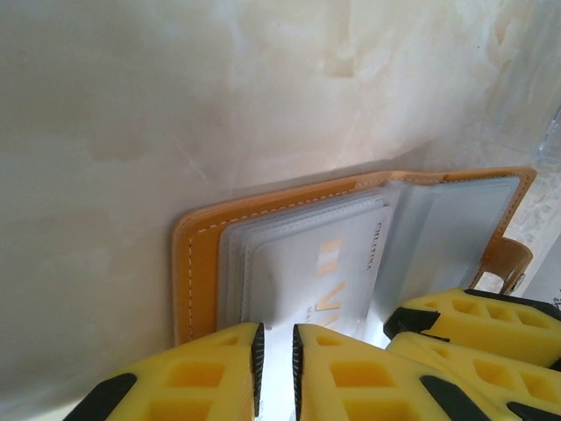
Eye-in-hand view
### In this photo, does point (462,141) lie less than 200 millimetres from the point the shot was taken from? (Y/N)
Y

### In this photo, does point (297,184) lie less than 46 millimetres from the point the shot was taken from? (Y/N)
N

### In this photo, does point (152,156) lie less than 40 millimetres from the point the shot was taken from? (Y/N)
N

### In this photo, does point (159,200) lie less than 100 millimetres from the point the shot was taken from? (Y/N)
Y

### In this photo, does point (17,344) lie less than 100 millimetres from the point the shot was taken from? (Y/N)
Y

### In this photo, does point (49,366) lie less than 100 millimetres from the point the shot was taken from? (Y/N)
Y

